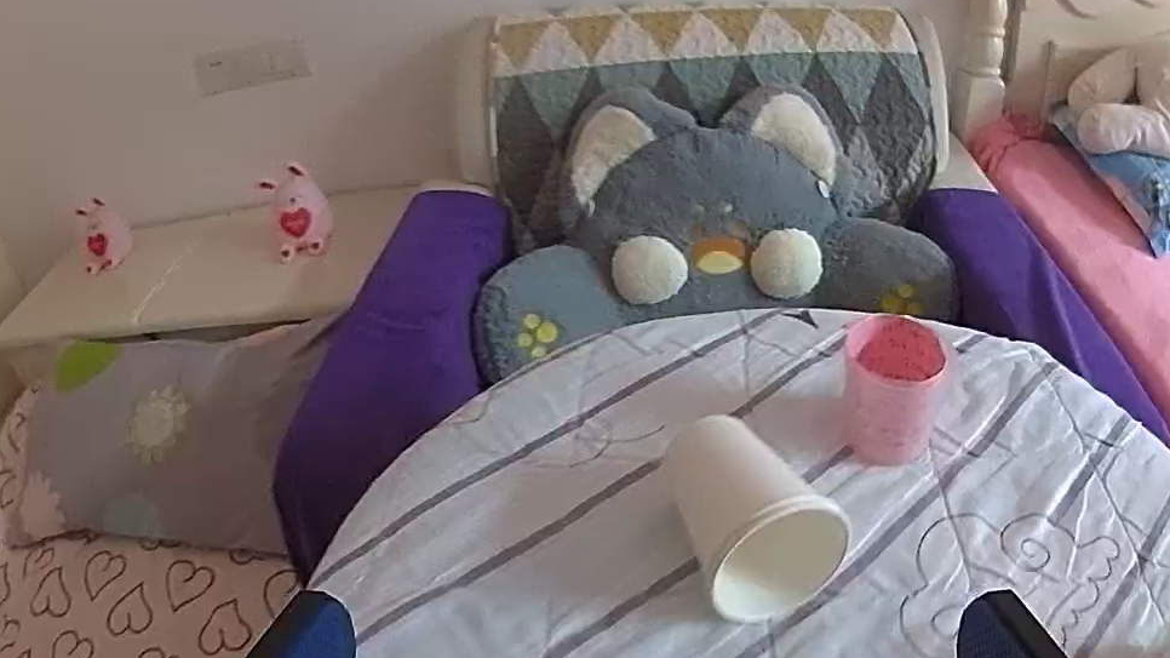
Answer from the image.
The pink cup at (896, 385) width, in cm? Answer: I'd say 5.5 centimeters.
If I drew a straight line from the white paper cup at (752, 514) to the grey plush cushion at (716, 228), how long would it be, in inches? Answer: Estimated: 27.3 inches.
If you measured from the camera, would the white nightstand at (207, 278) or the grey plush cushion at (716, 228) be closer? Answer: The grey plush cushion is closer to the camera.
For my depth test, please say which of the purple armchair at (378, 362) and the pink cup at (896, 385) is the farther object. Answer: The purple armchair, by depth.
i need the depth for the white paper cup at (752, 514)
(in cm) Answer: It's roughly 32.9 centimeters from the lens.
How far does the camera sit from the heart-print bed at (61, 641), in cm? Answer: Approximately 80.0 centimeters.
